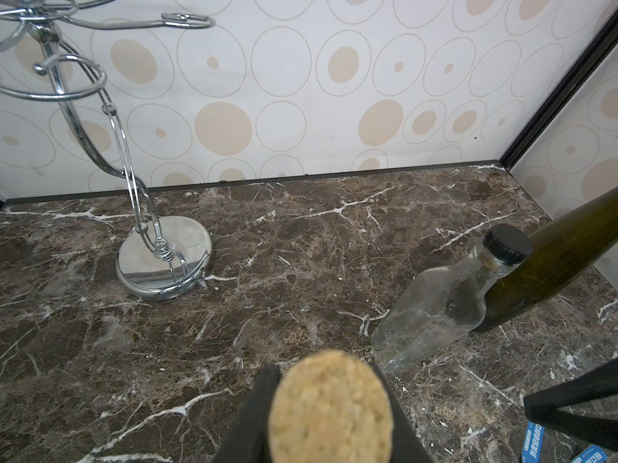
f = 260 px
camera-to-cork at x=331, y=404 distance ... 6.0 centimetres.
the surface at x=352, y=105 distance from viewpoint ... 52.9 centimetres.
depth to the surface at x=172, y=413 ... 32.7 centimetres.
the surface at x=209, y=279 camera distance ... 43.2 centimetres.
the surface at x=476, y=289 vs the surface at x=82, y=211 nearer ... The surface at x=476, y=289.
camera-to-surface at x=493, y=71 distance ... 53.2 centimetres.
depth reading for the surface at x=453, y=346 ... 40.1 centimetres.
